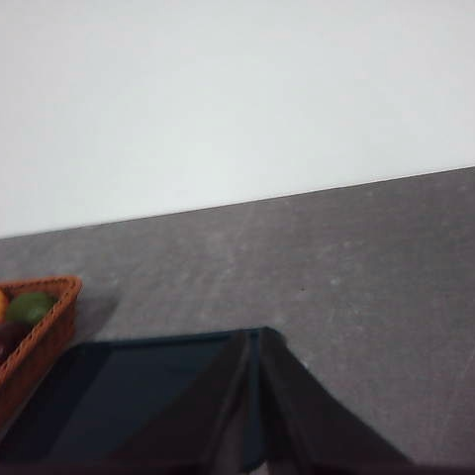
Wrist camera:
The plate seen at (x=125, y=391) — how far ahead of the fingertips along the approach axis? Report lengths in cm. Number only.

26.5

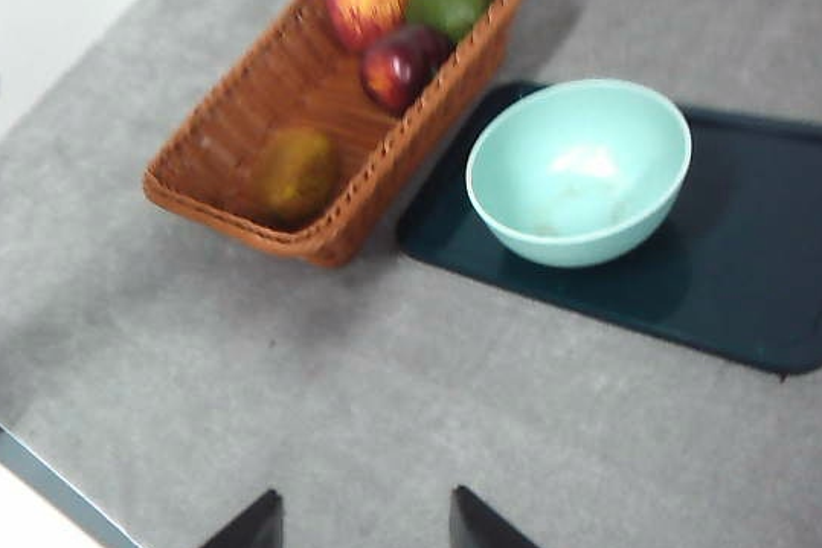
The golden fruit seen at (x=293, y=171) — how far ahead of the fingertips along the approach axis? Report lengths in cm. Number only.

39.0

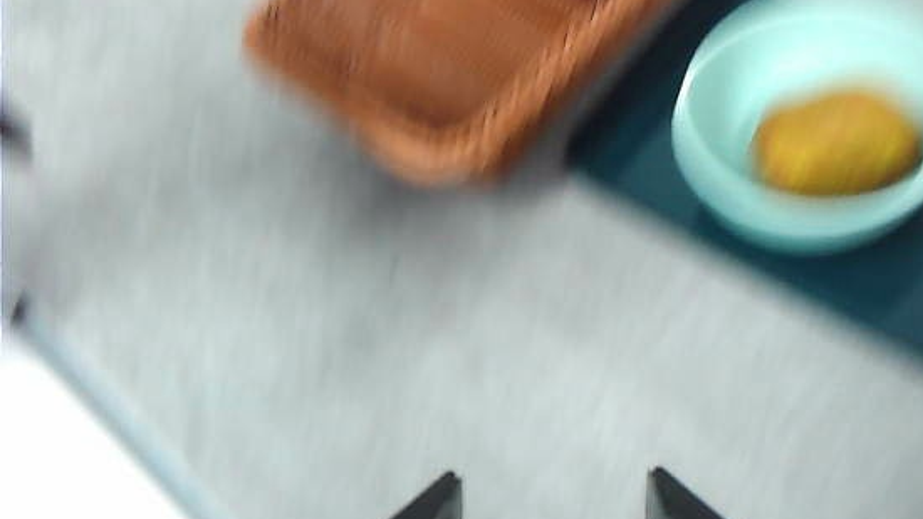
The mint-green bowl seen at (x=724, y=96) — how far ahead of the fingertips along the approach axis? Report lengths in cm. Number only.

26.7

